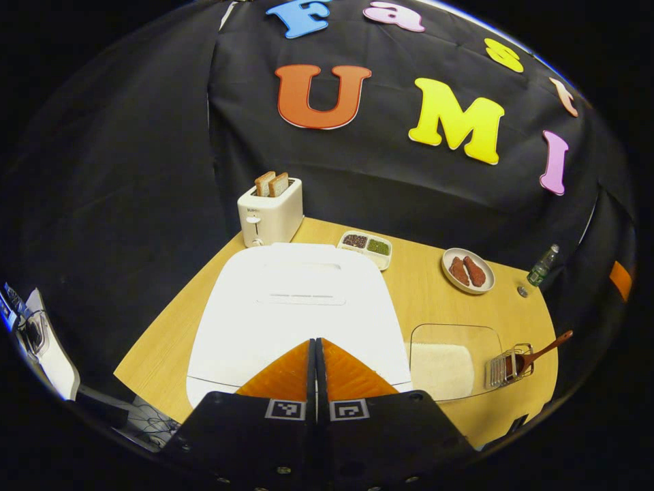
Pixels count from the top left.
The white rice cooker at (296, 299) vs the wooden table at (418, 299): is the first one nearer the camera?
yep

Estimate depth: the toaster at (272, 212).
approx. 46.2 cm

From where this photo was taken, how far away is the point at (227, 337)?
approx. 17.2 cm

Is distance camera to the point at (256, 236) smaller than 28 cm?
nope

For the point at (261, 333) and the point at (278, 409), how much farther from the camera is the first?
approx. 12.5 cm

Is the point at (255, 102) nearer the camera than the point at (220, 368), or is it the reverse?
the point at (220, 368)

The point at (404, 361) is how far from the camera?
approx. 16.2 cm

